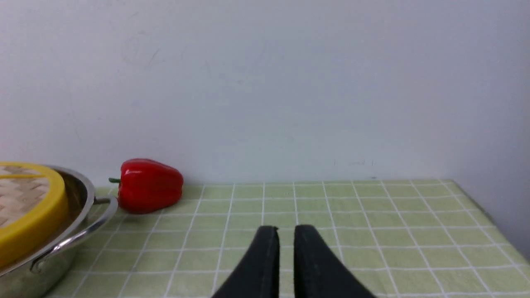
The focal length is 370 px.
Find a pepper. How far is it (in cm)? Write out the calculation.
Location: (149, 191)
Edge pixels: (117, 193), (179, 173)
Size in pixels = √((179 - 117)² + (193 - 173)²) = 65 px
Actual size ≈ 8.8 cm
Distance = focal length · actual size / size in pixels = 370 · 8.8 / 65 = 50.1 cm
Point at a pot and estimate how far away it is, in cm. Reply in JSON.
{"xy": [79, 194], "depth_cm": 45.2}
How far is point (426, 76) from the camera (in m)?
0.533
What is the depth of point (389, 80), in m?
0.537
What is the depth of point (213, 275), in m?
0.410
